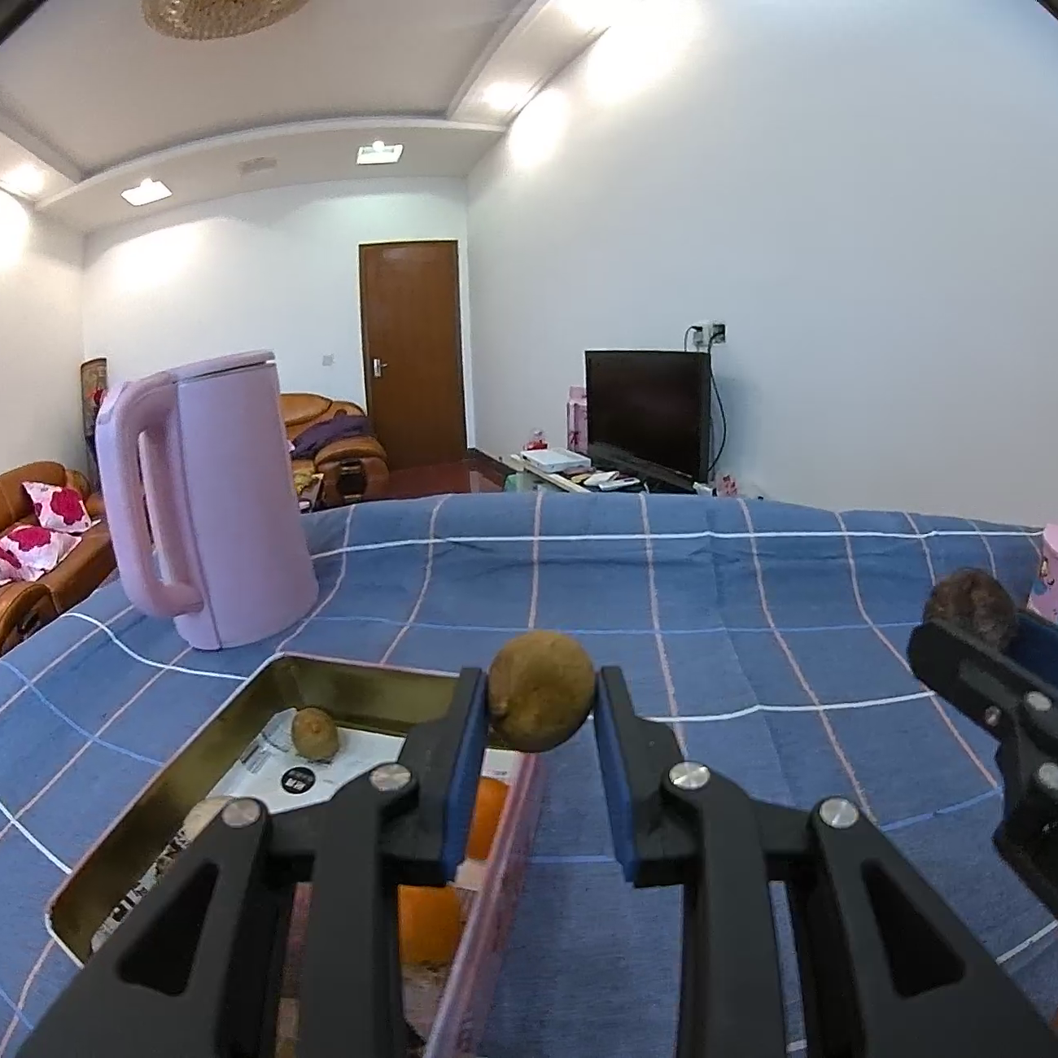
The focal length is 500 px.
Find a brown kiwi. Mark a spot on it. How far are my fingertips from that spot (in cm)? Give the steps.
Where the fingertips would meet: at (539, 686), depth ~ 13.1 cm
Brown kiwi: at (543, 674), depth ~ 10.8 cm
Ahead = object depth - fingertip depth = 10.8 - 13.1 = -2.3 cm
Right of the fingertips ~ 0.1 cm
Down from the fingertips ~ -0.9 cm
Distance = sqrt(ahead**2 + right**2 + down**2) = sqrt((-2.3)**2 + 0.1**2 + (-0.9)**2) = 2.5 cm
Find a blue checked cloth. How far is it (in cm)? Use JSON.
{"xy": [755, 626], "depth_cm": 33.5}
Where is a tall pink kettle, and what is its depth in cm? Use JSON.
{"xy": [194, 465], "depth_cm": 27.5}
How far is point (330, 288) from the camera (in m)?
3.44
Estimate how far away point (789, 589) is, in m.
0.36
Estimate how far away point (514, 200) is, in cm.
275.1
